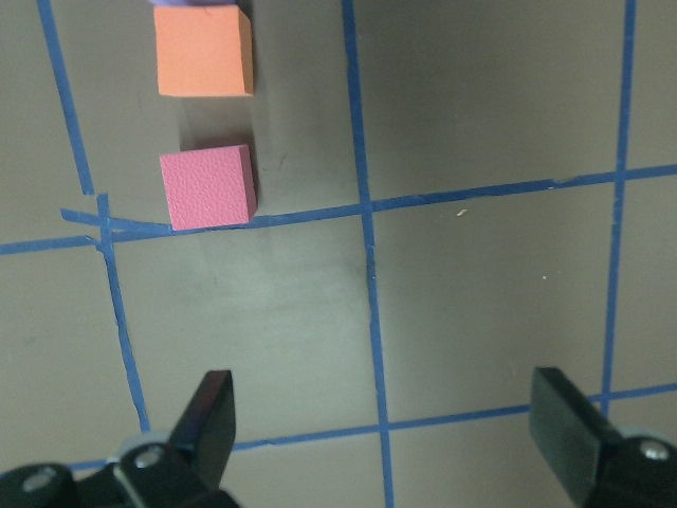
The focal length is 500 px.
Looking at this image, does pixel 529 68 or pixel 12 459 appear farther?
pixel 12 459

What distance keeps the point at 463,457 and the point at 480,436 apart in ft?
0.10

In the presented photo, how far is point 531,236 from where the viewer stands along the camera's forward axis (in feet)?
1.55

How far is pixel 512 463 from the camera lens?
54.6 cm

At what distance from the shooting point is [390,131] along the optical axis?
43.6 cm

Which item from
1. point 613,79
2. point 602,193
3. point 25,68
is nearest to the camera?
point 25,68

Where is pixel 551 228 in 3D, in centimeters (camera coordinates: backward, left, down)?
(-47.2, -19.5, -2.3)

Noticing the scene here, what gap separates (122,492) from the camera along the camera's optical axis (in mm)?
90

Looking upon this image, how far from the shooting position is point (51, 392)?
1.581 feet

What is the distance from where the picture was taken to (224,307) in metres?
0.47

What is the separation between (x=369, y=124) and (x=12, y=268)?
34.6cm

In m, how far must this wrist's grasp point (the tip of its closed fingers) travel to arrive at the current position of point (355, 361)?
0.34

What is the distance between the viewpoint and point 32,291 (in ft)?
1.48

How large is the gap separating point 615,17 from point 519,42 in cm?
8.5

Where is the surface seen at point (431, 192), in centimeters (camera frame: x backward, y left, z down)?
(-45.4, -7.7, -5.5)

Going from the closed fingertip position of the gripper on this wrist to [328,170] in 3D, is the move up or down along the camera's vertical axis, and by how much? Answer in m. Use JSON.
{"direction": "up", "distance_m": 0.111}

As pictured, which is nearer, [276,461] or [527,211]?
[527,211]

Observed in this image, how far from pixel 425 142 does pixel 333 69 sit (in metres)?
0.10

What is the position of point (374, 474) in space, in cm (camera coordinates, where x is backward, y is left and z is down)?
(-53.5, -3.0, 24.1)

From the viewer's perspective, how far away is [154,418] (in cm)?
49.8

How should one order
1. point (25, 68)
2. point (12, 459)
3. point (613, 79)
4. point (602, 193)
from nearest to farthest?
point (25, 68)
point (613, 79)
point (602, 193)
point (12, 459)

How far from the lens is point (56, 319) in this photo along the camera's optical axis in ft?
1.51

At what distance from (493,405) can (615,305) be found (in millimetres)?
161

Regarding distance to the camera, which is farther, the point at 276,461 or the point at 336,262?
the point at 276,461

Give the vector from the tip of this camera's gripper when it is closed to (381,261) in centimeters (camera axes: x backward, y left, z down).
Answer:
(-31.0, -2.1, -3.0)

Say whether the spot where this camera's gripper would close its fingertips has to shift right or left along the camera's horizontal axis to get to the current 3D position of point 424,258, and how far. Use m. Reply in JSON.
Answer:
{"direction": "right", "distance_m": 0.062}

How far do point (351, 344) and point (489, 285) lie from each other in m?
0.15
